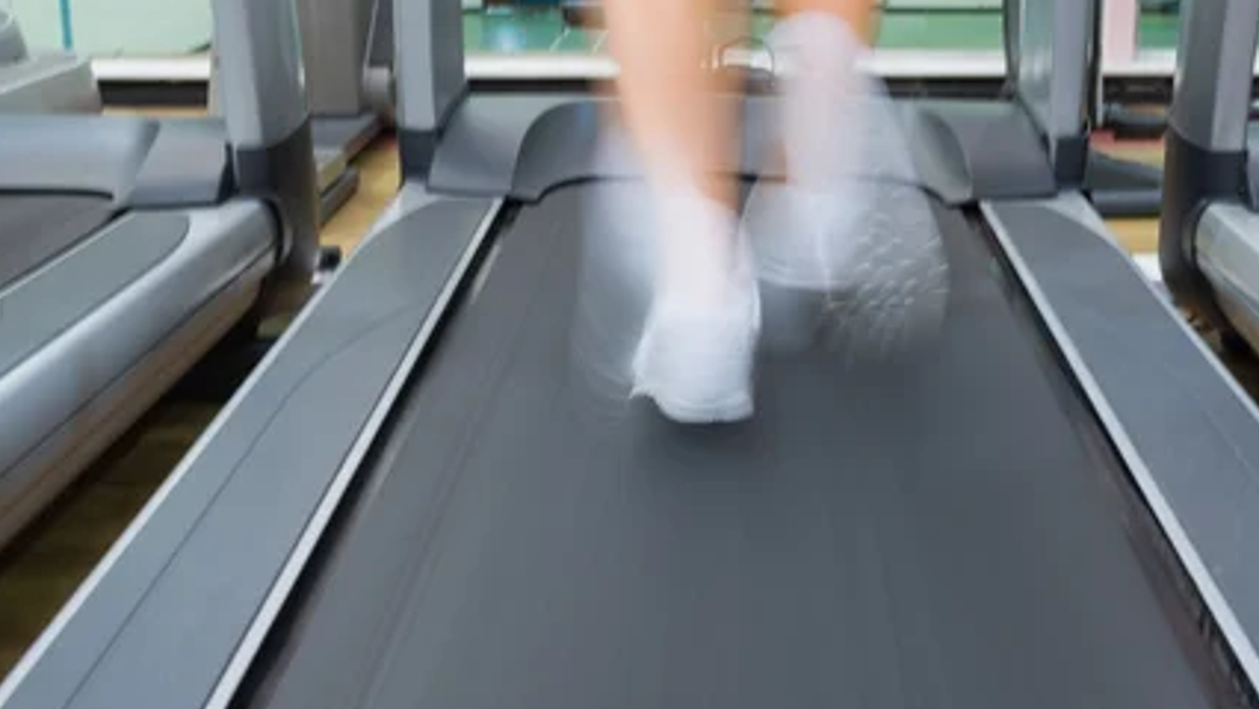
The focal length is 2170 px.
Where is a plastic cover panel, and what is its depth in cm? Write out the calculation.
Position in the image: (589, 155)
Opposite edges: (441, 143), (1044, 149)
Size in pixels = √((1044 - 441)² + (149 - 143)²) = 603 px
True size ≈ 75.5 cm
Depth = focal length × true size / size in pixels = 2170 × 75.5 / 603 = 271.7 cm
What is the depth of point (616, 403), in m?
2.085
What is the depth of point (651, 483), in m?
1.960
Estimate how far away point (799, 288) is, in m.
2.326
